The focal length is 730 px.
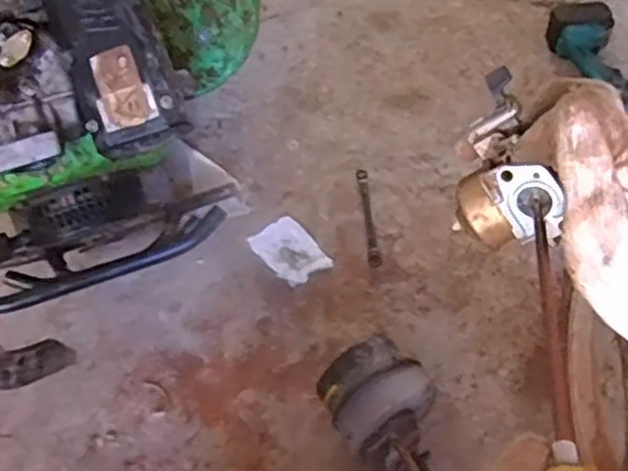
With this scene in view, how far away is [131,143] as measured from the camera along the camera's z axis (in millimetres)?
793

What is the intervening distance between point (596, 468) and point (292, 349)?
0.42m

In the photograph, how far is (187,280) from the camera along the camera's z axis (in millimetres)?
1128

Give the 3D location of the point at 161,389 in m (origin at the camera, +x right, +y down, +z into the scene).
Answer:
(-0.207, 0.209, 1.018)

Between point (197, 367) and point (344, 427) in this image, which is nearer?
point (344, 427)

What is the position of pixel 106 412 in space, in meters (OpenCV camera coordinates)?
(-0.275, 0.236, 1.000)

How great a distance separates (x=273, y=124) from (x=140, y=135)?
55.7 cm

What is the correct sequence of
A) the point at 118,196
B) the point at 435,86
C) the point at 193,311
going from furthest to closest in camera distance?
the point at 435,86 → the point at 193,311 → the point at 118,196

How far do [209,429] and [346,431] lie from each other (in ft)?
0.65

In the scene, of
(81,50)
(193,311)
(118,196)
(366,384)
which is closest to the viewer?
(81,50)

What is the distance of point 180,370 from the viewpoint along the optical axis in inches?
40.57

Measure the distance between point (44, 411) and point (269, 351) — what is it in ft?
0.99

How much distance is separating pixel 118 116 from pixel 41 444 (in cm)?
45.7

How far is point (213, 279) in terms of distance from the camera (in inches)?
44.46

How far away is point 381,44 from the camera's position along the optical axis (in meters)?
1.47

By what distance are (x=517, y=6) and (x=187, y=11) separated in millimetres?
793

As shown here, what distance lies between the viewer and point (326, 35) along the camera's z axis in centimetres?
148.5

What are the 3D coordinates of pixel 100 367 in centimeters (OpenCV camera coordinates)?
(-29.4, 18.2, 103.7)

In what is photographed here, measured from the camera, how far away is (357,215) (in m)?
1.18

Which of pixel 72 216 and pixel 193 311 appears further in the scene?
pixel 193 311

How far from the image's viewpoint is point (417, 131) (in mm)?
1306

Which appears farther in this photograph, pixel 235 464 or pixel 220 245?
pixel 220 245

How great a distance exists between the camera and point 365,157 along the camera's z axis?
1254mm
